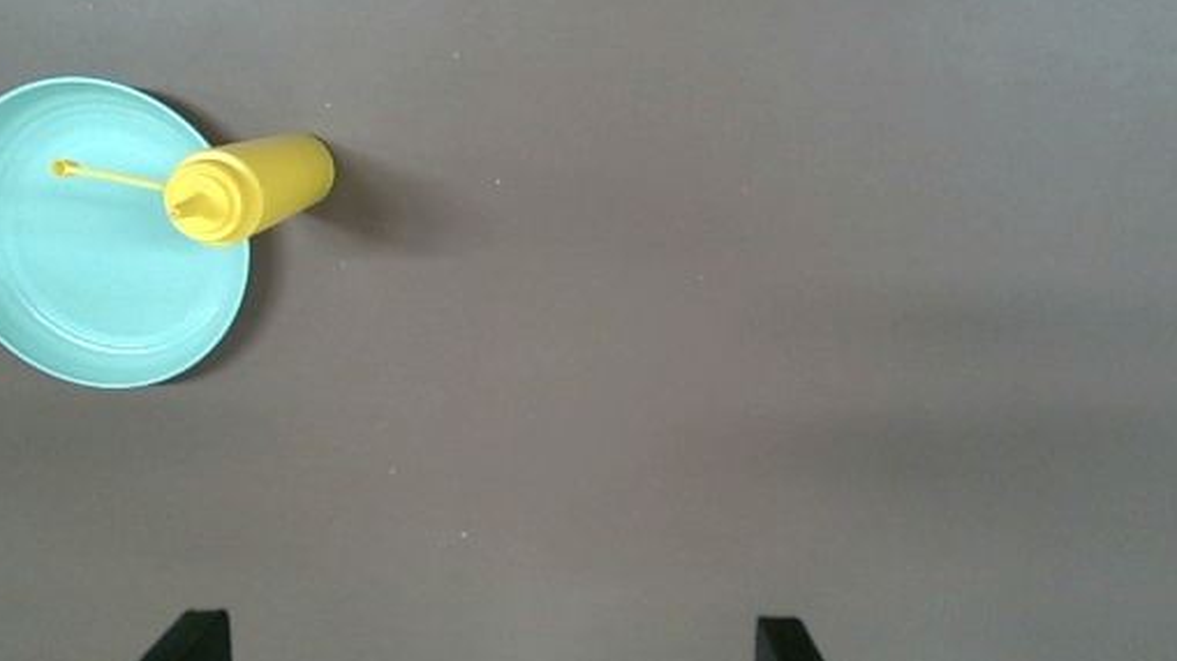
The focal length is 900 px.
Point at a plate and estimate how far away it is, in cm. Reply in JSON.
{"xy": [75, 271], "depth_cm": 58.2}
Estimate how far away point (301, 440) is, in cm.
61.0
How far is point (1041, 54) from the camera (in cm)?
52.5
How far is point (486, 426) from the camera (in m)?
0.600
